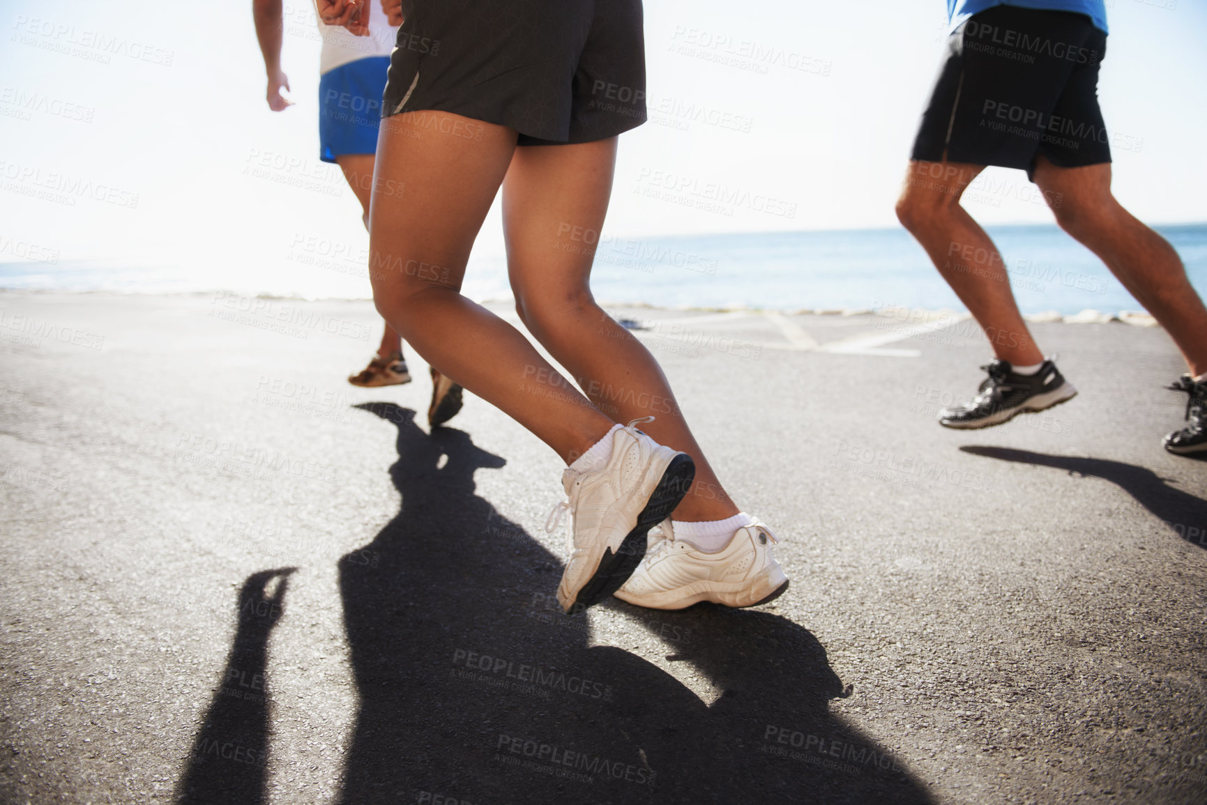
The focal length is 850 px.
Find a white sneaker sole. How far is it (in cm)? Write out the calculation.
Position in the image: (716, 593)
Edges: (616, 596), (787, 584)
Span in the image = √((787 − 616)² + (596 − 584)²) = 171 px
Physical span ≈ 21.1 cm
Depth = focal length × physical span / span in the image = 850 × 21.1 / 171 = 104.9 cm
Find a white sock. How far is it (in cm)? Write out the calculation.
Position in the image: (711, 531)
Edges: (675, 537), (754, 524)
Span in the image = √((754 − 675)² + (537 − 524)²) = 80 px
Physical span ≈ 9.8 cm
Depth = focal length × physical span / span in the image = 850 × 9.8 / 80 = 104.1 cm
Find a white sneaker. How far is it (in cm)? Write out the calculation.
Position in the image: (617, 513)
Edges: (564, 607), (650, 417)
Span in the image = √((650 − 564)² + (607 − 417)²) = 209 px
Physical span ≈ 23.3 cm
Depth = focal length × physical span / span in the image = 850 × 23.3 / 209 = 94.8 cm
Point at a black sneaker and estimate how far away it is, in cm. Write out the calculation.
Position in the image: (1009, 396)
Edges: (939, 419), (1063, 378)
Span in the image = √((1063 − 939)² + (419 − 378)²) = 131 px
Physical span ≈ 26.2 cm
Depth = focal length × physical span / span in the image = 850 × 26.2 / 131 = 170.0 cm
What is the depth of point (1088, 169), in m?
1.549
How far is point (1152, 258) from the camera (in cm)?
153.0
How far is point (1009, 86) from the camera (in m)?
1.505
